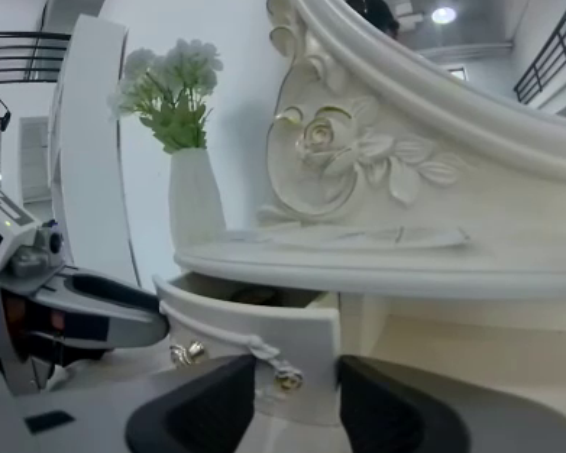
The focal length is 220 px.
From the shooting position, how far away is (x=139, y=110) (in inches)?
9.67

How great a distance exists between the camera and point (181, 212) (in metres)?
0.257

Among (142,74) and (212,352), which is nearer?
(212,352)

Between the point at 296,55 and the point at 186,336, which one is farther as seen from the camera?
the point at 296,55

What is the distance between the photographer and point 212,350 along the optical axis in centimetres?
11.0

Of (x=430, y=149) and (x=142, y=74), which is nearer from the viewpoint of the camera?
(x=430, y=149)

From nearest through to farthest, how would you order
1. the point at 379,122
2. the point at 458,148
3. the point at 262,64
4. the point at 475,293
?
the point at 475,293 → the point at 458,148 → the point at 379,122 → the point at 262,64

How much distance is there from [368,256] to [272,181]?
0.182 meters

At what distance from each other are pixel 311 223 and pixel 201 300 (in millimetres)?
158

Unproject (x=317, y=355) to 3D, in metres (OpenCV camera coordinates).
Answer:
(0.015, 0.059, 0.089)

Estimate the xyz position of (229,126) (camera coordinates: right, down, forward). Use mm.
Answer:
(-98, -182, 379)

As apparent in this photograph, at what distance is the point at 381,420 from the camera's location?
0.056 metres

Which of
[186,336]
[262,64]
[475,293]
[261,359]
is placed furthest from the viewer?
[262,64]

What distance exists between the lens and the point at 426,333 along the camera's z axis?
0.165 m

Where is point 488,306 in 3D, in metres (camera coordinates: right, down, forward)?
(0.188, 0.070, 0.144)

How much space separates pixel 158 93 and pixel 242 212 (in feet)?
0.732

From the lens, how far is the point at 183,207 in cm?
25.6

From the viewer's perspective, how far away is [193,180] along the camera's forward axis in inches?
10.24

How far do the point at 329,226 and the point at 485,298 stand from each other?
0.554ft

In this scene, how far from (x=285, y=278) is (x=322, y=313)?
2.9 centimetres

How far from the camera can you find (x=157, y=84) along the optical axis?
22.9 cm

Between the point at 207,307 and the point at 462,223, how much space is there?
0.682 ft

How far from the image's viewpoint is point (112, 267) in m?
0.782
